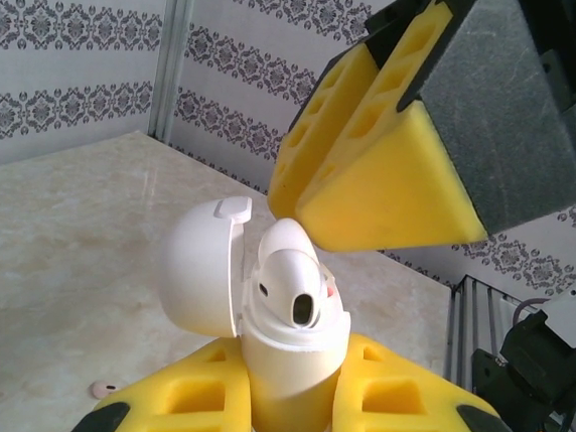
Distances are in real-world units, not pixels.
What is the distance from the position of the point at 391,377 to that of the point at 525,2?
0.097 metres

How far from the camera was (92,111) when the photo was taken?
0.732 m

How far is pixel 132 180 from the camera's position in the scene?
680 mm

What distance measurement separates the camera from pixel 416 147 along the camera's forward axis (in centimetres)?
7.8

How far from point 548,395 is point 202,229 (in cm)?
47.3

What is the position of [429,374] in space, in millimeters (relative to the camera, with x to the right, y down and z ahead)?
(26, 29, 72)

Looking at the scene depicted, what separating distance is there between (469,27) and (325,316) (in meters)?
0.063

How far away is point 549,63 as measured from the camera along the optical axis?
9.5 centimetres

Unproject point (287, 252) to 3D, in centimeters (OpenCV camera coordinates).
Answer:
(0.0, 0.7, 7.4)

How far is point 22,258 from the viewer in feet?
1.513

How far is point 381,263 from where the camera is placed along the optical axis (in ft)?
2.304

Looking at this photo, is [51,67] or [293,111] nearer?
[51,67]

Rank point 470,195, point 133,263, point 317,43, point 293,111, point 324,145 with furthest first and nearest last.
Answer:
point 293,111 → point 317,43 → point 133,263 → point 324,145 → point 470,195

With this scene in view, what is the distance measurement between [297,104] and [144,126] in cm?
35.7

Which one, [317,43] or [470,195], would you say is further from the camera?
[317,43]

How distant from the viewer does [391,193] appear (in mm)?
86

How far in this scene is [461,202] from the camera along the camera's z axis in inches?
3.26

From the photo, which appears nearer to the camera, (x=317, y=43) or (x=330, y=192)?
(x=330, y=192)

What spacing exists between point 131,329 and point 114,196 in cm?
27.0

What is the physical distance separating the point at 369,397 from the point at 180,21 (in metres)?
0.869

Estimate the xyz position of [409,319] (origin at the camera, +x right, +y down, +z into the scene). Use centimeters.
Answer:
(18.2, 15.5, 59.1)

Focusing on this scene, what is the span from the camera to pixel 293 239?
79 millimetres

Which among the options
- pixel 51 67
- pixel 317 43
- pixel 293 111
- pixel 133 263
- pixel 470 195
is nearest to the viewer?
pixel 470 195
